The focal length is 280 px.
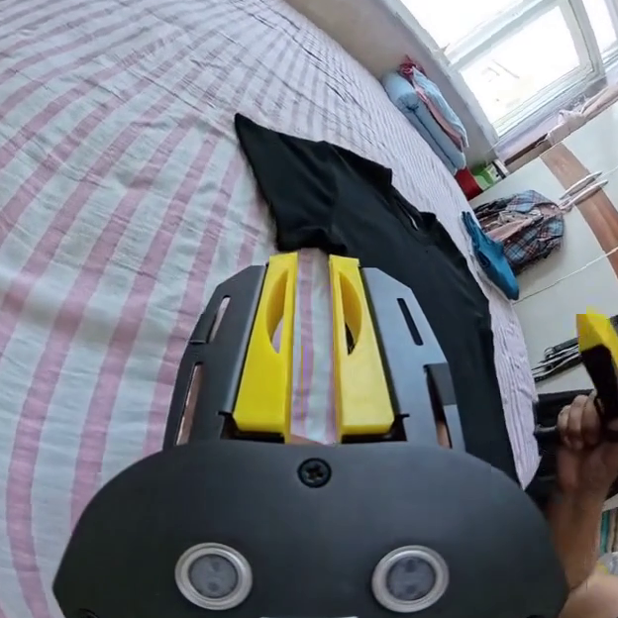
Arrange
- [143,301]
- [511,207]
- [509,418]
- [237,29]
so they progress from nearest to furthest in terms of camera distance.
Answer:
[143,301]
[237,29]
[509,418]
[511,207]

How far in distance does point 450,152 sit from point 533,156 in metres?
1.701

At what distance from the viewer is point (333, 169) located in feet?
1.769

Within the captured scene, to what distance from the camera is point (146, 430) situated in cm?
20.2

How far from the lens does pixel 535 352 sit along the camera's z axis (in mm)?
1935

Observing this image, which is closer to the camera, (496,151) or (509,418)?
(509,418)

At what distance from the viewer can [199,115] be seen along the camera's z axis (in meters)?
0.357

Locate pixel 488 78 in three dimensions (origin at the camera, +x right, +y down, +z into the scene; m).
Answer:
(2.129, -2.518, 2.067)

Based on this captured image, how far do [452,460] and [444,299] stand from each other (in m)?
0.733

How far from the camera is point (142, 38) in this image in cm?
29.6

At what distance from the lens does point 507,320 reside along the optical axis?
1201mm

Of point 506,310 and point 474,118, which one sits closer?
point 506,310

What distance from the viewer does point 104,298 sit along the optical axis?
0.690 ft

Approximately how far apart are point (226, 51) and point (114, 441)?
780mm

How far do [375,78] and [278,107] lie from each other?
2039 mm

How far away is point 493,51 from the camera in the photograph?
176.1 centimetres

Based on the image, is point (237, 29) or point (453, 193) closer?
point (237, 29)

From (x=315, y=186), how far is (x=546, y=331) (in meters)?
2.510

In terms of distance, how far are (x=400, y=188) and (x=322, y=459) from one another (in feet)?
3.068

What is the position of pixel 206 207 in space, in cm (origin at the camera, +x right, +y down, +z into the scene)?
(-12.9, -12.3, 31.7)

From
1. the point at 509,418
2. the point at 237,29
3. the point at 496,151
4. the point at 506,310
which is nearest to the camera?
the point at 237,29

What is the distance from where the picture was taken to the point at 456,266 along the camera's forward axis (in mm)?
905

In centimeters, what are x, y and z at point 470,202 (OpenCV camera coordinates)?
(184.4, -113.0, 267.8)
